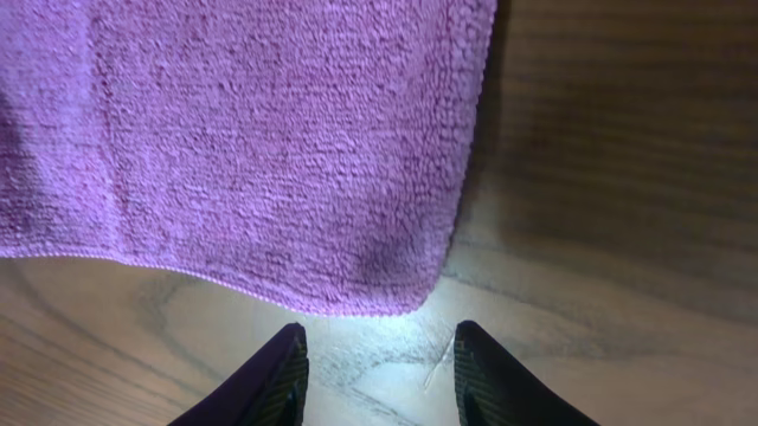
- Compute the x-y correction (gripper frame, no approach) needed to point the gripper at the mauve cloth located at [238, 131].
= Left: 0.042 meters, up: 0.045 meters.
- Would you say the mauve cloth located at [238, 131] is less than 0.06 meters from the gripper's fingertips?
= No.
